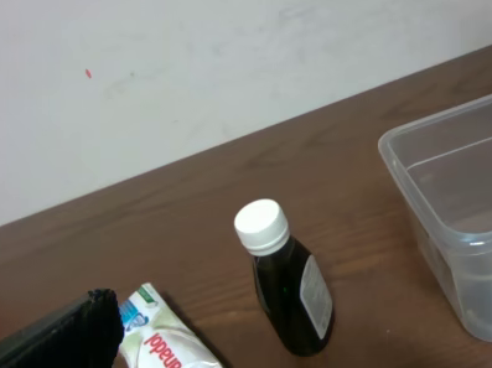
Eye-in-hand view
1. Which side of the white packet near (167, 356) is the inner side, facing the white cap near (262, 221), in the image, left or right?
right
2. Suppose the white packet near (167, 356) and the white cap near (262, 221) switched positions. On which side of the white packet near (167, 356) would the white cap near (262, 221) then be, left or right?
left
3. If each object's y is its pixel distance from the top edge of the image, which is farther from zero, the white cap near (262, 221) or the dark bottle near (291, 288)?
the dark bottle
